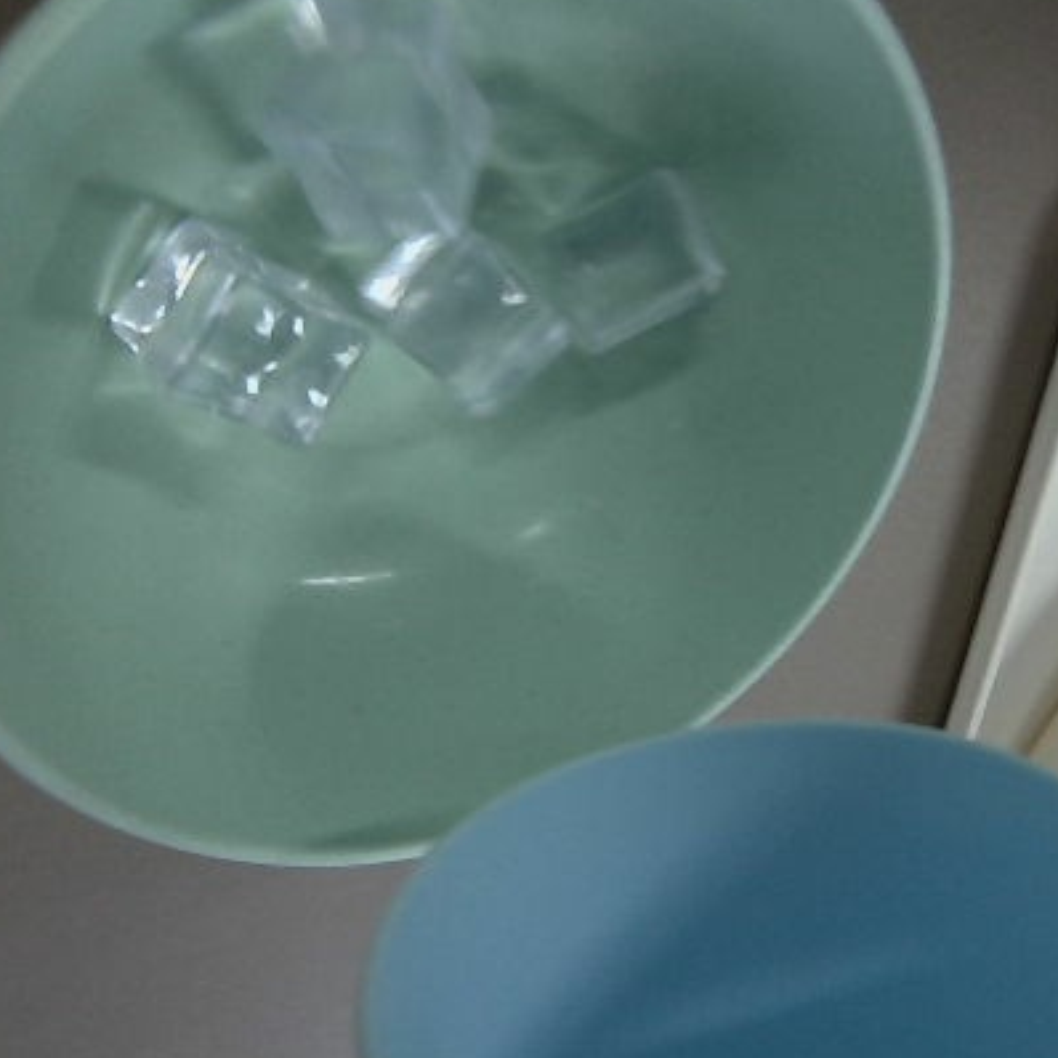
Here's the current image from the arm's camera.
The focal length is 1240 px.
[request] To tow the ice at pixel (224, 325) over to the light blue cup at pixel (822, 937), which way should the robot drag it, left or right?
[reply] Right
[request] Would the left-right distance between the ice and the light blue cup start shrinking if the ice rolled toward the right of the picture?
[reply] Yes
